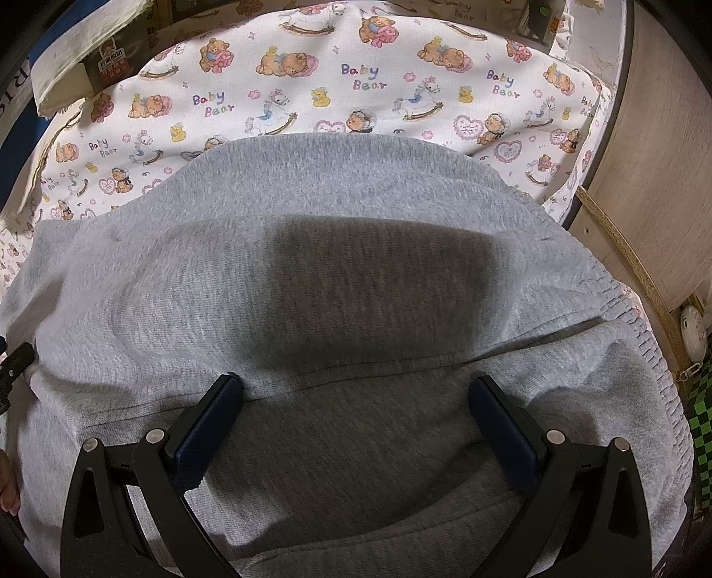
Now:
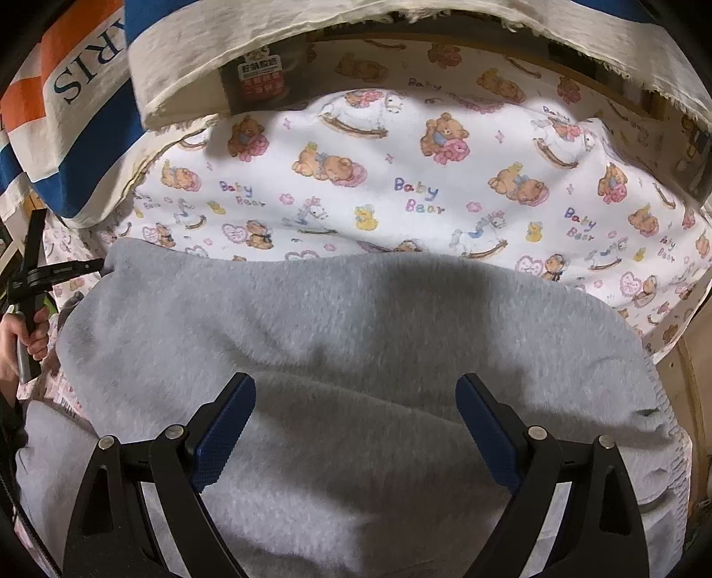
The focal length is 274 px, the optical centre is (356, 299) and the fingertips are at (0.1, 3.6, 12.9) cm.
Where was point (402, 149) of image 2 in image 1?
[190, 74]
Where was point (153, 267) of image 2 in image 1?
[58, 236]
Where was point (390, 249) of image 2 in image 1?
[201, 151]
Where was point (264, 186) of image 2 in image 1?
[112, 134]
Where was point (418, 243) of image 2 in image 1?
[219, 138]
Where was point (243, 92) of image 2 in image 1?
[102, 80]
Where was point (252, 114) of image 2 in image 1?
[105, 90]
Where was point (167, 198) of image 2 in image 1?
[61, 174]
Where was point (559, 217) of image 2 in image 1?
[338, 76]
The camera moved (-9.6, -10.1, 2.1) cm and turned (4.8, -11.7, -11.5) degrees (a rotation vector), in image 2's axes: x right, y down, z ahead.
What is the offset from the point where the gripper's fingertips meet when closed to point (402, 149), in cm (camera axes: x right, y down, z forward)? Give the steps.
Match in image 1: (190, 74)
Lens distortion: too large to triangulate
Depth ≈ 15.0 cm
Right of the camera ≈ 2.9 cm
Down from the camera ≈ -9.3 cm
From the fingertips = (right, down, depth) − fingertips = (2.9, -9.3, 15.0) − (0.1, 3.6, 12.9) = (2.8, -12.9, 2.1) cm
Between the fingers? no
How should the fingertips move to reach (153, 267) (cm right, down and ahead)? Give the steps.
Match in image 1: (58, 236)
Lens distortion: too large to triangulate
Depth ≈ 24.7 cm
Right of the camera ≈ -23.0 cm
Down from the camera ≈ -3.6 cm
From the fingertips = (right, down, depth) − fingertips = (-23.0, -3.6, 24.7) − (0.1, 3.6, 12.9) = (-23.1, -7.2, 11.8) cm
Between the fingers? no
